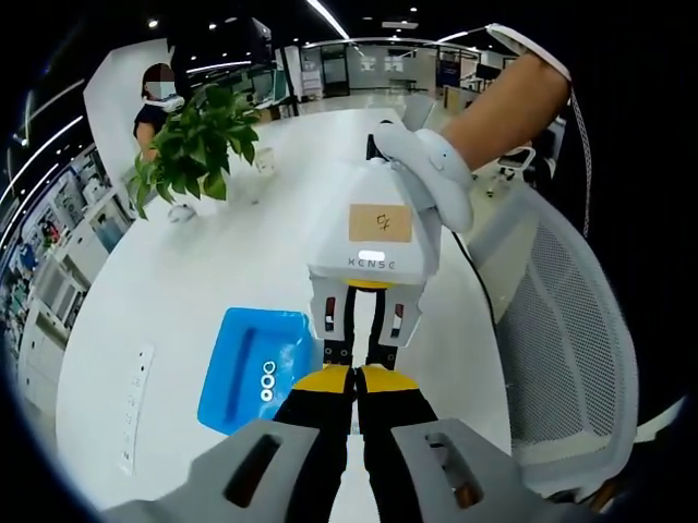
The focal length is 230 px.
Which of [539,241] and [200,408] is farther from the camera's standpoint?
[539,241]

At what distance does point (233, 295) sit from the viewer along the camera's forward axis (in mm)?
360

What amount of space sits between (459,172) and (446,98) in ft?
17.072

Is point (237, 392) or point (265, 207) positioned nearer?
point (237, 392)

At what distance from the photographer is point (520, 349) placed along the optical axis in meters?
0.262

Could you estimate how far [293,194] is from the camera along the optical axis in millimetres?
563

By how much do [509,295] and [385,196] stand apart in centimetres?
33.7

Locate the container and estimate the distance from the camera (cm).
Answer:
[235,376], 25.8 cm

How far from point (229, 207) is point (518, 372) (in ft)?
2.423

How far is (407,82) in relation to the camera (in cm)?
448.9

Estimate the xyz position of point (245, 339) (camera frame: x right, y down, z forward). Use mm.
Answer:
(-158, 111, 299)

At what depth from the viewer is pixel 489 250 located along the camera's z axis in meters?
0.351

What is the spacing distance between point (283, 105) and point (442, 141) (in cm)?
168.3

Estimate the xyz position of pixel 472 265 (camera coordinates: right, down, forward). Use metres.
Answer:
(0.206, 0.003, 0.361)

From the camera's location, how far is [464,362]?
0.844ft

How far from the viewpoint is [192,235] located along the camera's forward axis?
0.496m

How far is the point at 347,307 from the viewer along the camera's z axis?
16.6cm

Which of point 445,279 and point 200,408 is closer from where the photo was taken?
point 200,408
